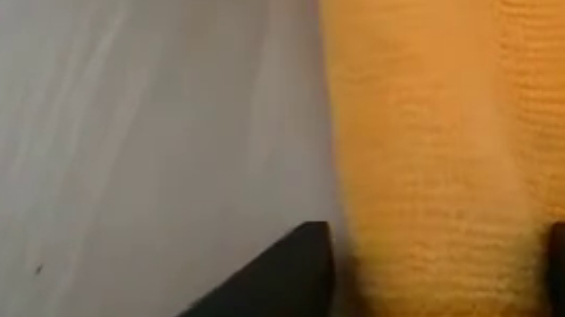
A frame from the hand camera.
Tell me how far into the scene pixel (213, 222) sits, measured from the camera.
About 11.1 cm.
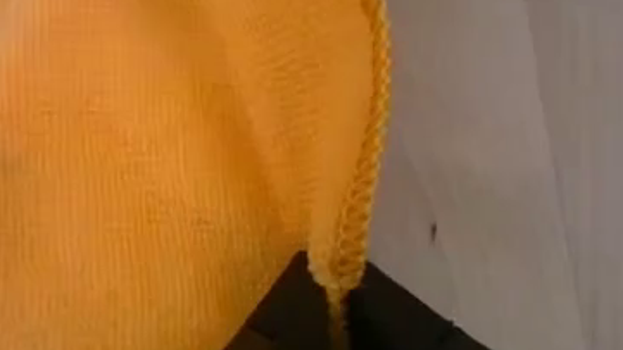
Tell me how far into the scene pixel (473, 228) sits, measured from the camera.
About 11.1 cm.
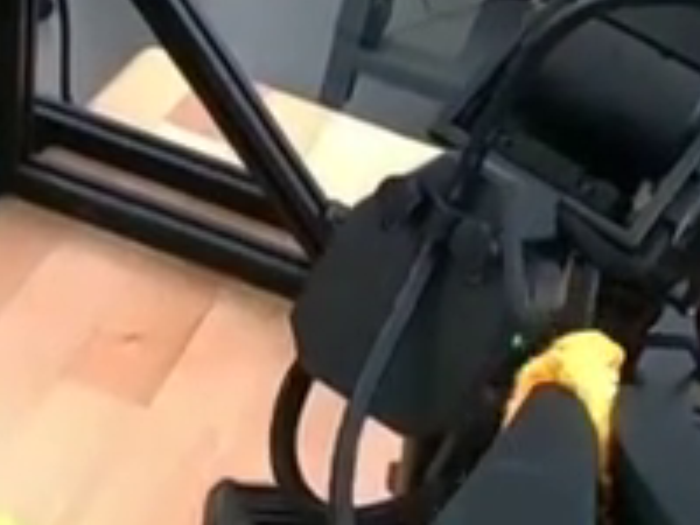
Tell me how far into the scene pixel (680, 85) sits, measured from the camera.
About 35.1 cm.
